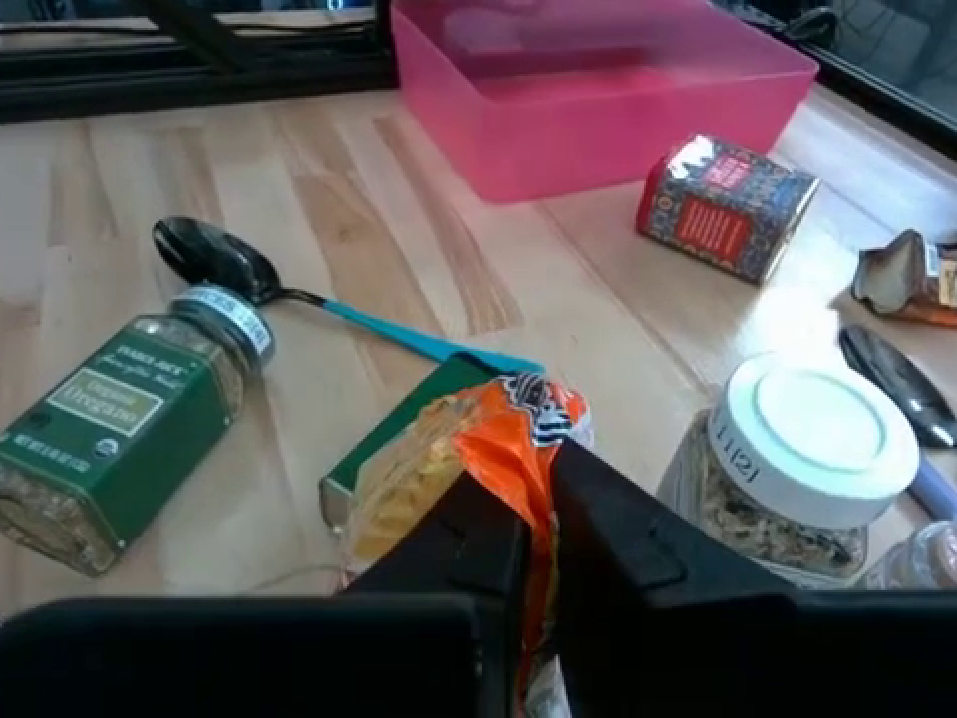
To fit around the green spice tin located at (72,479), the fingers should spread 2in.
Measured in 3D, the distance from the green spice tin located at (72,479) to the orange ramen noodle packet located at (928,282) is 15in.
